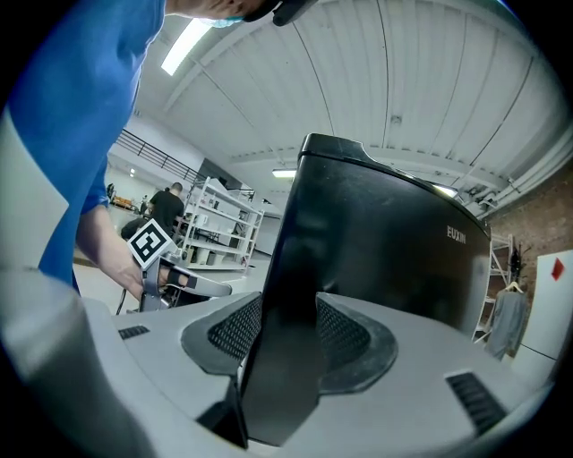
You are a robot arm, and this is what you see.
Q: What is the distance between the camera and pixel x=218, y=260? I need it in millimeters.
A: Pixel x=218, y=260 sits about 2914 mm away.
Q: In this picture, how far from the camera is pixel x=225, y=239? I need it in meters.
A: It's about 5.19 m away.
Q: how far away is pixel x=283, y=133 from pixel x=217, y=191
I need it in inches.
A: I get 68 in.
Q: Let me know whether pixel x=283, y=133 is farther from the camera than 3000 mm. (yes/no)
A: No
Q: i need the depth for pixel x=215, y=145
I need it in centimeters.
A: Depth: 267 cm.
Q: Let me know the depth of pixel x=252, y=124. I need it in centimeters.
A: 191 cm, roughly.
